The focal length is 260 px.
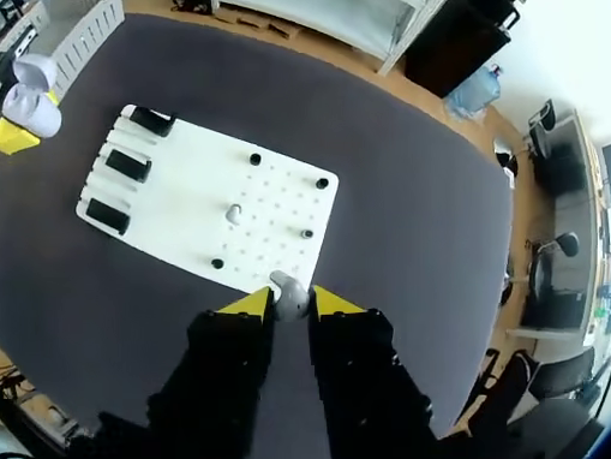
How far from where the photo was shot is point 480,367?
335 mm

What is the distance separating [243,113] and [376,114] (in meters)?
0.19

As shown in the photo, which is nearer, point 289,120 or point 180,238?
point 180,238

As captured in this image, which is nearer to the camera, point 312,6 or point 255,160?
point 255,160

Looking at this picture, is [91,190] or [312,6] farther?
[312,6]

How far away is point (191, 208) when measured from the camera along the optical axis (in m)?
0.25

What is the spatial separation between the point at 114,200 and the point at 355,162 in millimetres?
301

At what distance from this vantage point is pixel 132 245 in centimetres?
23.5

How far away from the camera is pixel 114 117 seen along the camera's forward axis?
9.53 inches

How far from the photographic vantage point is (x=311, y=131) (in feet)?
0.99

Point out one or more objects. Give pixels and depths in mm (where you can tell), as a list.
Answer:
- board (184, 220): 251 mm
- small grey earbud (288, 294)

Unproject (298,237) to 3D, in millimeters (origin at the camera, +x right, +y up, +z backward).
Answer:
(-8, -9, -279)

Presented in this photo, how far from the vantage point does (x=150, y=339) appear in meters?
0.23

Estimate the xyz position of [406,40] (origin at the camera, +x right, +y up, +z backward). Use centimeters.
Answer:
(53.4, 95.0, -96.0)

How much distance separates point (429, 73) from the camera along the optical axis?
3.991 feet

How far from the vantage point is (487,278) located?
354 millimetres

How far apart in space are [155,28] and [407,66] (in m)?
1.59

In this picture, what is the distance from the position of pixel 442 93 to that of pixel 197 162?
1664 mm
